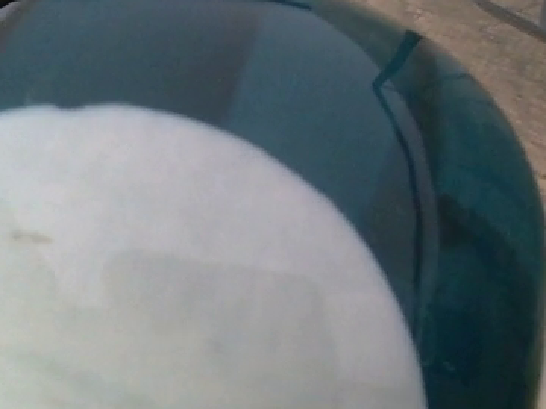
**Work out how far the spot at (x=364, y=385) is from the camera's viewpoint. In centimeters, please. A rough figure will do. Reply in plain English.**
It's about 4 centimetres away.

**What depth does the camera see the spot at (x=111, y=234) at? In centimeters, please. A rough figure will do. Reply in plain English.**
Roughly 4 centimetres.

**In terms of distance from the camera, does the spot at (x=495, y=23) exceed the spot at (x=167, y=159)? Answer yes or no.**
Yes.

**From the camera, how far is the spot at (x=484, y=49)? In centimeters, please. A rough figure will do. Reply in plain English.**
Around 31 centimetres.

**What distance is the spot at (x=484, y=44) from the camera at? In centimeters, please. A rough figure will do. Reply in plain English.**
Close to 31 centimetres.

